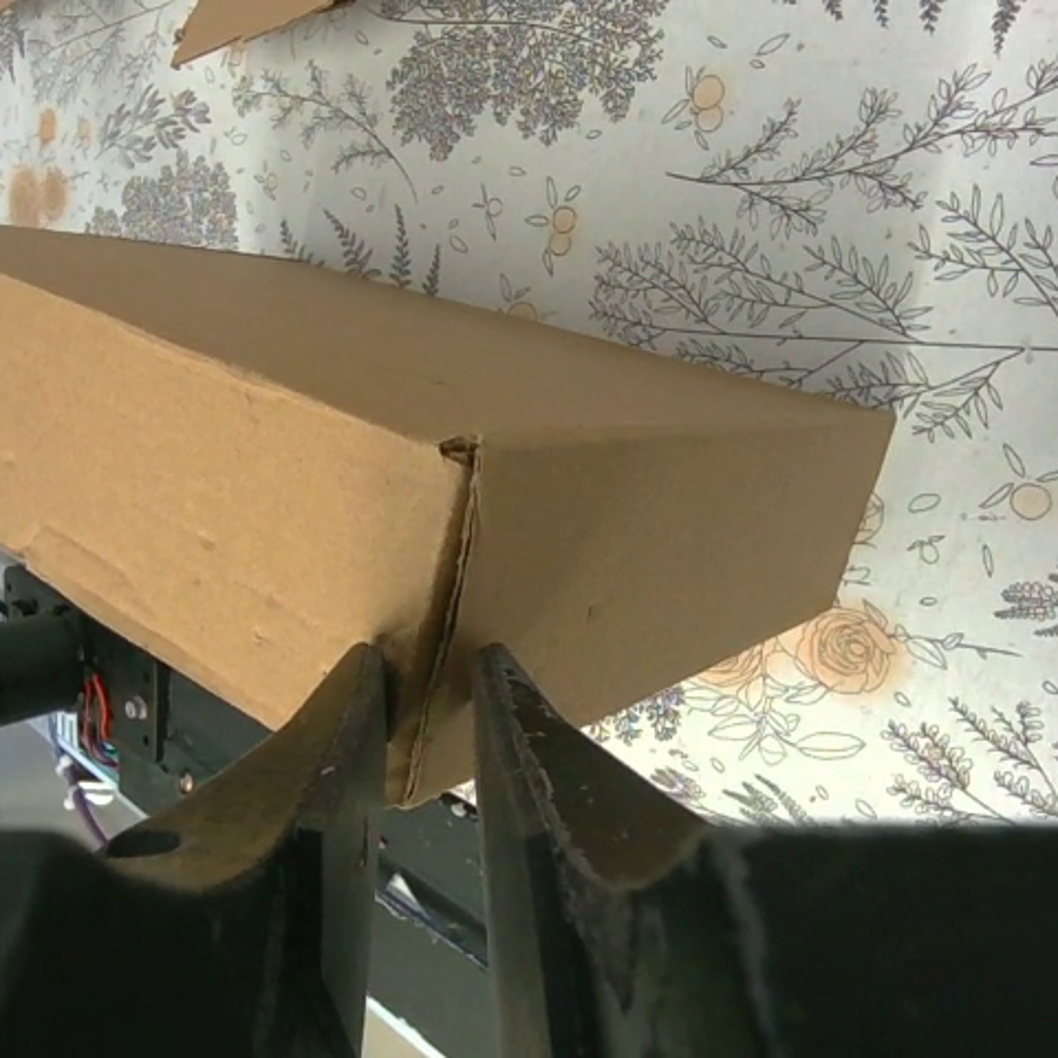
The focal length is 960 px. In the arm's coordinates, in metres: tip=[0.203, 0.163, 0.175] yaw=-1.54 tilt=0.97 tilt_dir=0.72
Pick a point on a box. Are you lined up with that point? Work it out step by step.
Box: at (307, 461)
Going straight down, the gripper lands at: (431, 657)
Error right in the picture: about -0.020 m
Error up in the picture: about 0.031 m
Picture right, in the arm's axes = (cos(yaw), sin(yaw)) = (cos(-1.54), sin(-1.54)) = (0.031, -1.000)
Picture up, in the arm's axes = (-sin(yaw), cos(yaw)) = (1.000, 0.031)
Move = error right * picture right + error up * picture up = -0.020 * (0.031, -1.000) + 0.031 * (1.000, 0.031) = (0.030, 0.021) m
Target = tip + move = (0.203, 0.163) + (0.030, 0.021) = (0.233, 0.184) m
Distance to move = sqrt(0.030^2 + 0.021^2) = 0.037 m
Lined up (within 0.02 m)? 0.037 >= 0.02, so no
